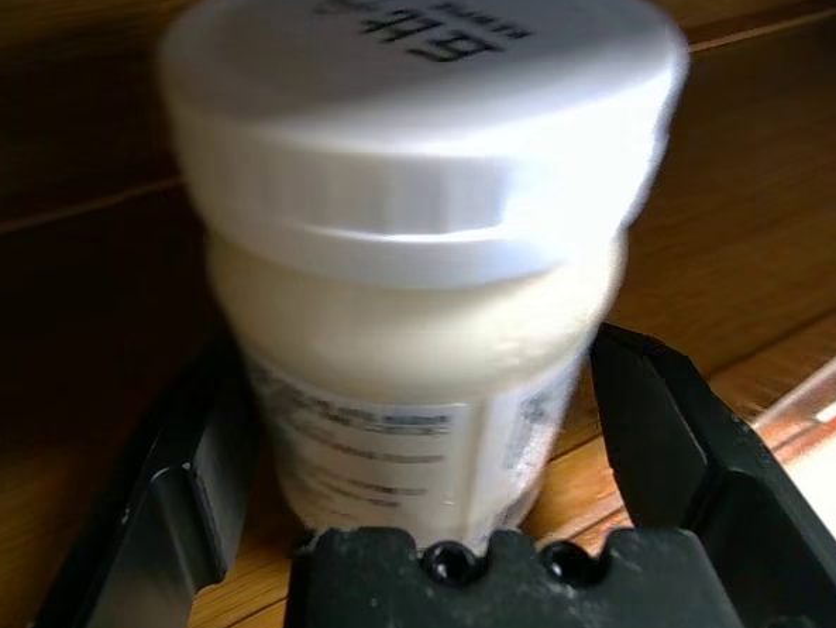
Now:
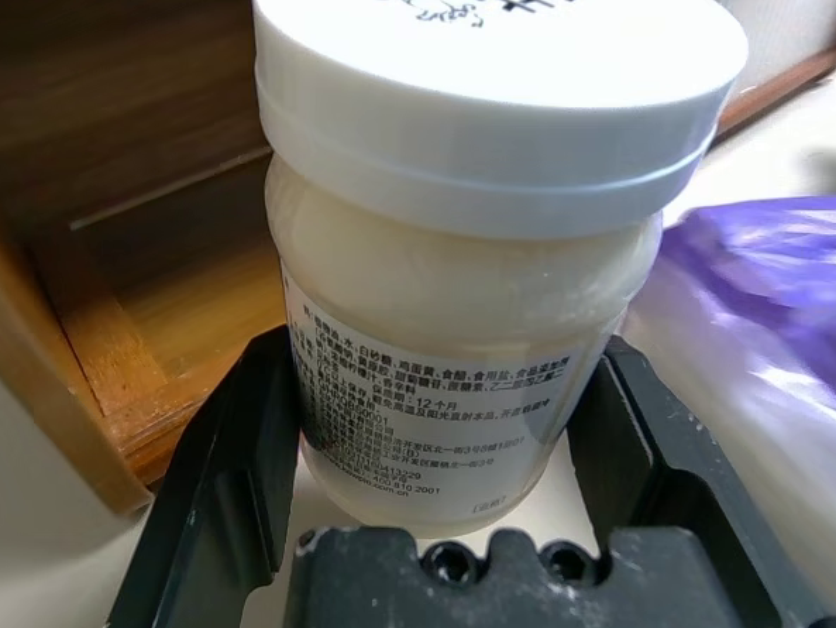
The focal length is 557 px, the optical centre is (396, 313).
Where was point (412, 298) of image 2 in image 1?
moved
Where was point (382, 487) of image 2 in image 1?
moved
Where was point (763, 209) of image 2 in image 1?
out of view
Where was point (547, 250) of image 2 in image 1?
moved
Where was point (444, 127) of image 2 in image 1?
moved
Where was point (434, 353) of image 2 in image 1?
moved
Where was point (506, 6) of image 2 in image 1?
moved
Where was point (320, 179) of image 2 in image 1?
moved
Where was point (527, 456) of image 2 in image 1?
moved
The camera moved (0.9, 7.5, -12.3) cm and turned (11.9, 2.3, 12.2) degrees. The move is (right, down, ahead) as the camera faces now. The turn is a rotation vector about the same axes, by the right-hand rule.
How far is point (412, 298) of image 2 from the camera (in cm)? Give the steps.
Match in image 1: it moved, so can't triangulate
Depth by eye ~ 6.2 cm
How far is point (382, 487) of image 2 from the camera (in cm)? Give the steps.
Match in image 1: it moved, so can't triangulate
Depth by eye ~ 9.0 cm
